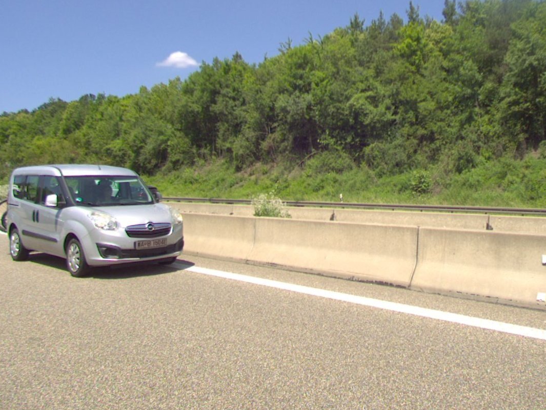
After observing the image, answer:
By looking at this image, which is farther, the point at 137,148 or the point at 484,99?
the point at 137,148

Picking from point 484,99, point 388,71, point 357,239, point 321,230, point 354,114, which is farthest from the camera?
point 388,71

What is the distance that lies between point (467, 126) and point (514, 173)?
6.08 m

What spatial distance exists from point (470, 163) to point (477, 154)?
157 centimetres

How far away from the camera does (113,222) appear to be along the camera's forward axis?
8833 millimetres

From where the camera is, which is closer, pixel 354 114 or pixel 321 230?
pixel 321 230

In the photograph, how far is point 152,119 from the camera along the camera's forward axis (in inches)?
2725

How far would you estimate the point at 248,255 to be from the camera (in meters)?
9.44

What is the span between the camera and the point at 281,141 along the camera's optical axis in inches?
2147

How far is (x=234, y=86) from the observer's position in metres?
58.8

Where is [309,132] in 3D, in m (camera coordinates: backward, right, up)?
(-52.05, 3.76, 7.22)

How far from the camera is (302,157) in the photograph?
169 ft

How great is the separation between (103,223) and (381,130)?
35562 mm

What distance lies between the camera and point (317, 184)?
43.0 meters

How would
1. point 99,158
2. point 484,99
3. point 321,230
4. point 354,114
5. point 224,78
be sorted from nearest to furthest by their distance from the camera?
point 321,230 < point 484,99 < point 354,114 < point 224,78 < point 99,158

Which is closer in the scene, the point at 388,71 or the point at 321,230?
the point at 321,230

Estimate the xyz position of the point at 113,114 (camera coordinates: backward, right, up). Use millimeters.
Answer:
(-78296, -23345, 13031)

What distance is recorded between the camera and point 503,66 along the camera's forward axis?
42371 mm

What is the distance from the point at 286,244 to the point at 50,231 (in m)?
4.01

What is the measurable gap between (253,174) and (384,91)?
58.1ft

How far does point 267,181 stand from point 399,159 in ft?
48.9

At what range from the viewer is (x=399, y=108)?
39988mm

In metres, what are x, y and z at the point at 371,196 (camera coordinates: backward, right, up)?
(-37.92, 7.44, 0.61)
